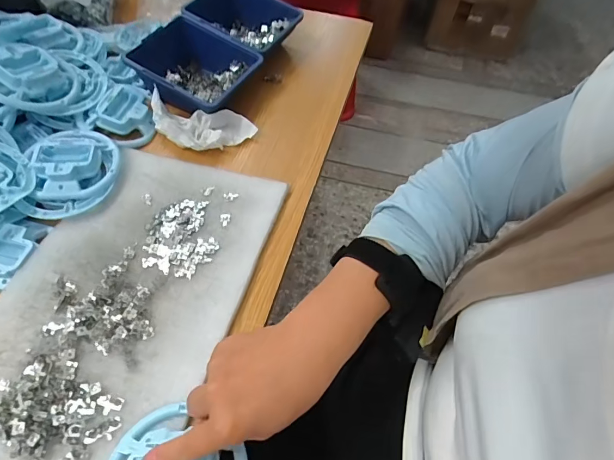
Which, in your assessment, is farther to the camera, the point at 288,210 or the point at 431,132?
the point at 431,132

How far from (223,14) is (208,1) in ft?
0.092

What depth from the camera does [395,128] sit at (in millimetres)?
1477

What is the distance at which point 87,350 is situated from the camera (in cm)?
33.3

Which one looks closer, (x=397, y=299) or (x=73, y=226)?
(x=397, y=299)

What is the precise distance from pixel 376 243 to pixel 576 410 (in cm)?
16.1

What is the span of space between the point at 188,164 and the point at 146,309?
0.593ft

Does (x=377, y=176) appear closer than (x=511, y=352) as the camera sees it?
No

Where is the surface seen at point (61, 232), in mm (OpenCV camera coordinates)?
(-253, 3, 395)

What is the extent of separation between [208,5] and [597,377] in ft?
2.187

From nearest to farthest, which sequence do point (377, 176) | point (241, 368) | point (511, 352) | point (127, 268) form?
point (511, 352), point (241, 368), point (127, 268), point (377, 176)

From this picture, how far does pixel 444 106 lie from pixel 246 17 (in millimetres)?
1096

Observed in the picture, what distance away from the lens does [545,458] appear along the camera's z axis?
180mm

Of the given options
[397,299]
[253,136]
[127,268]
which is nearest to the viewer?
[397,299]

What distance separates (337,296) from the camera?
0.287m

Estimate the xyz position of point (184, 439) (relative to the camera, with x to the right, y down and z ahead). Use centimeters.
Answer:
(-8.2, 14.1, 25.9)

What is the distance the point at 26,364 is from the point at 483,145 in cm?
41.2

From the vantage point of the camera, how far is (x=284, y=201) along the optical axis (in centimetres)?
43.8

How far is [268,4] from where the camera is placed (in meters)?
0.568

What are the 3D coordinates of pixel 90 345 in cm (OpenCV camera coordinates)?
(-18.9, 10.1, 33.5)

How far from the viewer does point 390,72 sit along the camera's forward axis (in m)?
1.569

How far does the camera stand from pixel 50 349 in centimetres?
33.0

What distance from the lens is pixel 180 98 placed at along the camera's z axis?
471mm
